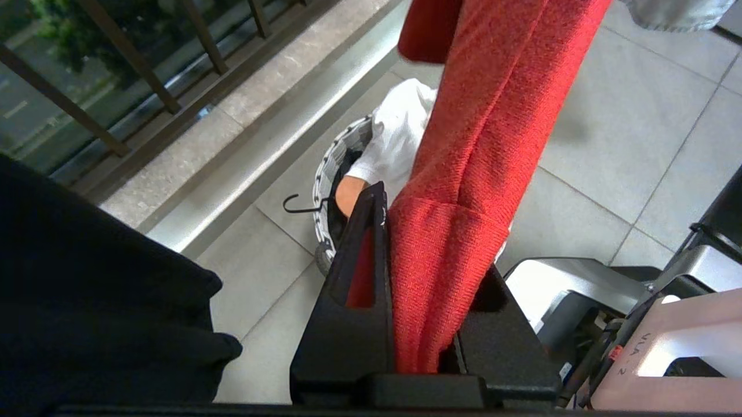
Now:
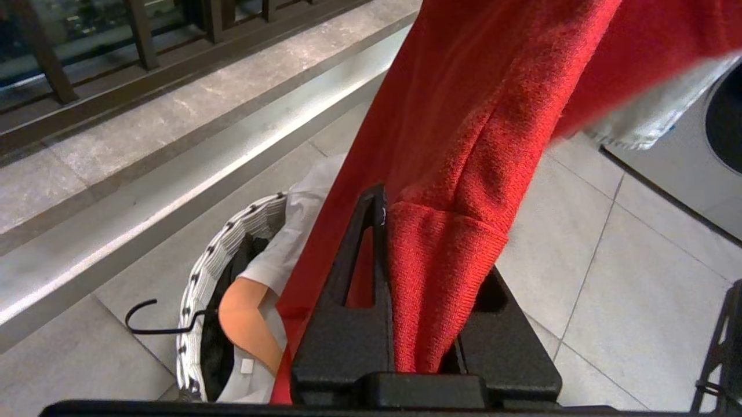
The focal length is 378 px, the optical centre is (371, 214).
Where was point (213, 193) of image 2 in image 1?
[320, 124]
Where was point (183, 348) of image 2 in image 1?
[318, 220]
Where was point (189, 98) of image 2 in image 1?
[294, 53]
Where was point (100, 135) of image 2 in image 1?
[243, 92]
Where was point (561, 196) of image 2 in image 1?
[649, 88]
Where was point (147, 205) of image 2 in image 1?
[278, 138]
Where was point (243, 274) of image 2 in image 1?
[348, 174]
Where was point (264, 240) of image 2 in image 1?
[359, 151]
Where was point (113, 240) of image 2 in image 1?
[260, 165]
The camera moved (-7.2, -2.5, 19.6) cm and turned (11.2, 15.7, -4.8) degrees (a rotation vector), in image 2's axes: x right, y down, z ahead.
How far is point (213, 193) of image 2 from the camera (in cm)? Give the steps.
Match in image 1: (320, 124)
Lens distortion: small
With the camera's turn undone = (320, 124) rotated by (-11.2, -15.7, 4.8) degrees = (216, 187)
Parallax in y = 187 - 193 = -6 px, too small to triangulate
Depth by eye: about 81.8 cm
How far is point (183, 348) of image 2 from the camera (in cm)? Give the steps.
Match in image 1: (318, 220)
Lens distortion: small
With the camera's turn undone = (318, 220) rotated by (-11.2, -15.7, 4.8) degrees = (199, 289)
Parallax in y = 289 - 348 = -59 px
Pixels from centre = 289 - 214 = 75 px
Depth = (focal length * move down - pixels from centre * move ahead) / parallax = (378 * (-2.5) - 75 * 19.6) / (-59) = (-945 - 1470) / (-59) = -2415 / (-59) = 40.9 cm
